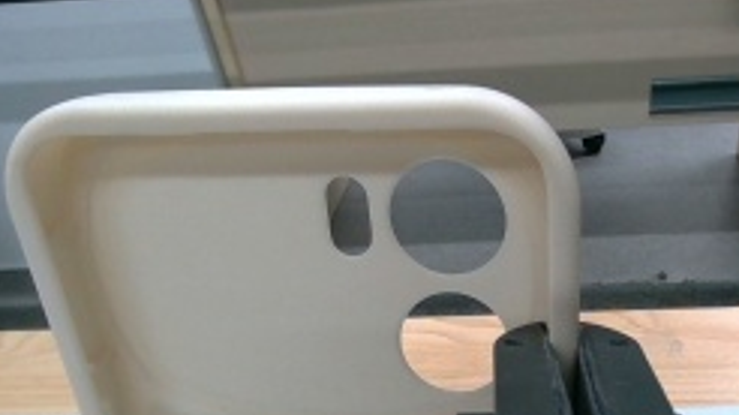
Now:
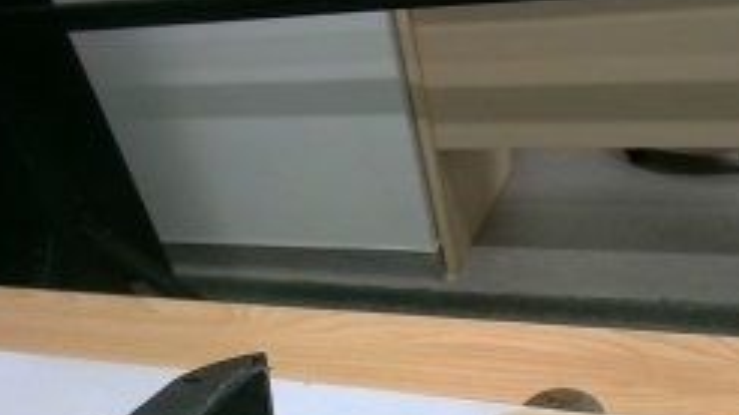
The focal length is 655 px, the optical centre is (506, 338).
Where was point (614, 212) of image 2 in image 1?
[464, 203]
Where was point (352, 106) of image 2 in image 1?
hidden
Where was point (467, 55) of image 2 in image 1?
[286, 44]
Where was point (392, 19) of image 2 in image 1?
[197, 6]
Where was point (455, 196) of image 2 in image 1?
hidden
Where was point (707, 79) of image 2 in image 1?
[537, 62]
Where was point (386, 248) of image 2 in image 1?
hidden
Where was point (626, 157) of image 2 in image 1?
hidden
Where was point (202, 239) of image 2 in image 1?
out of view
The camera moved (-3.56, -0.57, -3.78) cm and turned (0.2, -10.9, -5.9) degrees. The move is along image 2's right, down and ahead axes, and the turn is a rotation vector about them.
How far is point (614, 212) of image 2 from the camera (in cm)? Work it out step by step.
Same point in image 1: (464, 203)
Lens distortion: small
With the camera's turn undone = (464, 203) rotated by (-0.2, 10.9, 5.9) degrees = (603, 207)
Parallax in x = 603 - 614 = -11 px
Pixels from centre = 603 - 506 = 97 px
Depth = (focal length · move right - pixels from centre · move ahead) / parallax = (655 · (-3.56) - 97 · (-3.78)) / (-11) = (-2331.8 - (-366.66)) / (-11) = -1965.14 / (-11) = 178.6 cm
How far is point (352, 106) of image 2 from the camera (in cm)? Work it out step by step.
Same point in image 1: hidden, so can't triangulate
Estimated depth ≈ 139.6 cm
